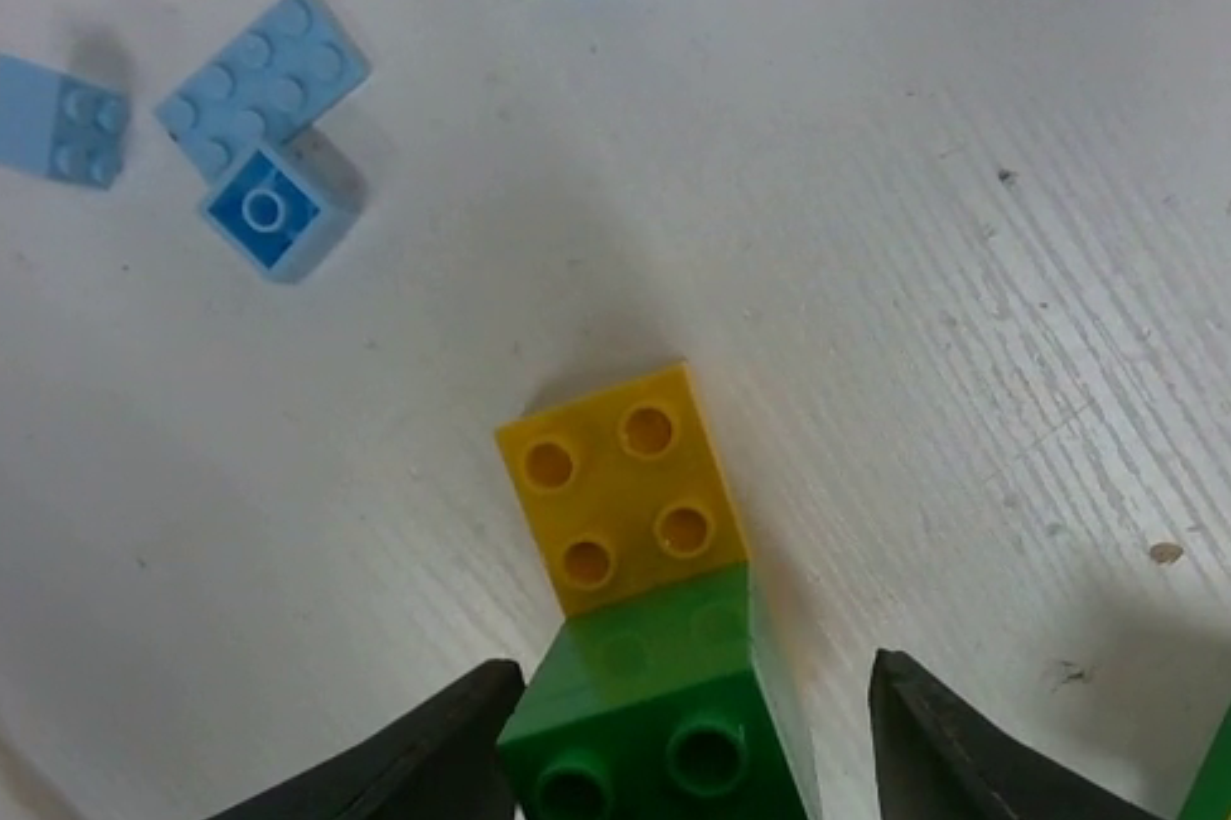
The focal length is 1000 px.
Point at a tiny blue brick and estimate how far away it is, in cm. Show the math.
Location: (56, 127)
Opposite edges: (40, 176), (67, 76)
Apparent span = √((67 - 40)² + (176 - 76)²) = 104 px
Real span ≈ 1.5 cm
Depth = focal length · real span / apparent span = 1000 · 1.5 / 104 = 14.4 cm
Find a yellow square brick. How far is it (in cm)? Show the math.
Location: (616, 473)
Opposite edges: (531, 524), (715, 461)
Apparent span = √((715 - 531)² + (524 - 461)²) = 194 px
Real span ≈ 3.0 cm
Depth = focal length · real span / apparent span = 1000 · 3.0 / 194 = 15.5 cm
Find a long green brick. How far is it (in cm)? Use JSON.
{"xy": [657, 745], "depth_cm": 11.1}
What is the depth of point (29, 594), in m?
0.179
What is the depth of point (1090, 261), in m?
0.164
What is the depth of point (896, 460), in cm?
17.2
